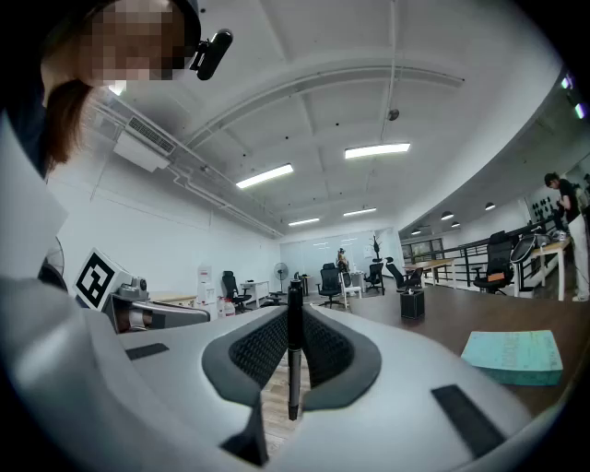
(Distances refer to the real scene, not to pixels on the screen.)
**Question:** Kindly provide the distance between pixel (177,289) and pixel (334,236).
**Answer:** 17.1 ft.

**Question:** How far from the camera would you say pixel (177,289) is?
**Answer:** 6.9 ft.

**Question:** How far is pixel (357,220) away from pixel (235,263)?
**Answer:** 15.6 ft.

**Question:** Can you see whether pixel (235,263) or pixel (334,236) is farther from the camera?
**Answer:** Pixel (334,236).

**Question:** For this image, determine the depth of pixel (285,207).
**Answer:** 18.8 ft.

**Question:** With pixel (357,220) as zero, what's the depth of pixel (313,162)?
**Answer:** -7.0 ft.

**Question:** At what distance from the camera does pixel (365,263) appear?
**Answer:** 16.5 ft.

